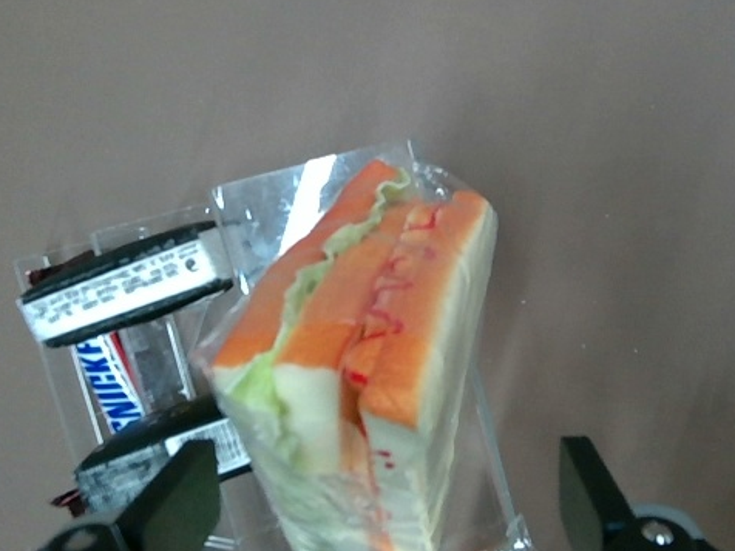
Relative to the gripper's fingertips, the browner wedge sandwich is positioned 0.01 meters to the left, 0.03 meters up and 0.04 meters back.
